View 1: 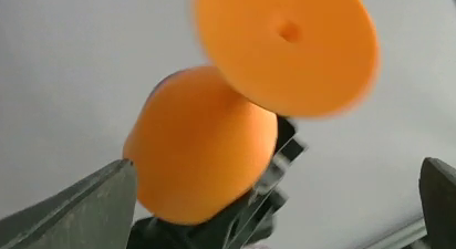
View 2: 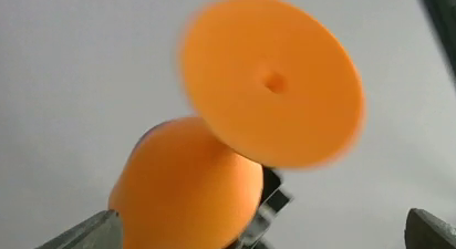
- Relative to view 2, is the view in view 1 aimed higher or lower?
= lower
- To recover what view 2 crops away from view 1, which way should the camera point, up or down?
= down
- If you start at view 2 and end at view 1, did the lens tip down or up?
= down
